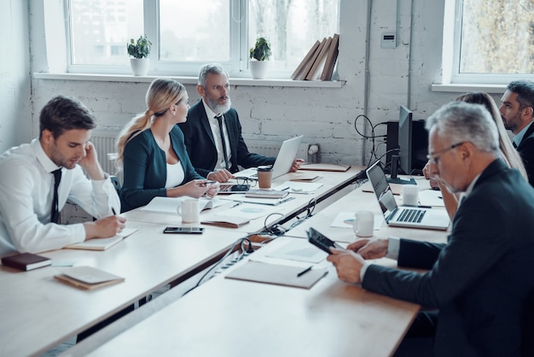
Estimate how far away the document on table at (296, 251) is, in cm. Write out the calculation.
Opposite edges: (267, 252), (324, 259)
Real span across the line of sight ≈ 20.1 cm
Span in pixels = √((324 - 267)² + (259 - 252)²) = 57 px
Focal length ≈ 670 px
Depth = focal length × real span / span in pixels = 670 × 20.1 / 57 = 236.3 cm
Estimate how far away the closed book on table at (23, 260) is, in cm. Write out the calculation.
Opposite edges: (1, 262), (51, 262)
Real span across the line of sight ≈ 16.6 cm
Span in pixels = 51 - 1 = 50 px
Depth = focal length × real span / span in pixels = 670 × 16.6 / 50 = 222.4 cm
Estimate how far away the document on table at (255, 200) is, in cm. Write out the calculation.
Opposite edges: (225, 198), (294, 199)
Real span across the line of sight ≈ 34.6 cm
Span in pixels = √((294 - 225)² + (199 - 198)²) = 69 px
Depth = focal length × real span / span in pixels = 670 × 34.6 / 69 = 336.0 cm
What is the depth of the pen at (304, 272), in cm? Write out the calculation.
Opposite edges: (296, 276), (312, 266)
Real span across the line of sight ≈ 6.0 cm
Span in pixels = √((312 - 296)² + (276 - 266)²) = 19 px
Depth = focal length × real span / span in pixels = 670 × 6.0 / 19 = 211.6 cm
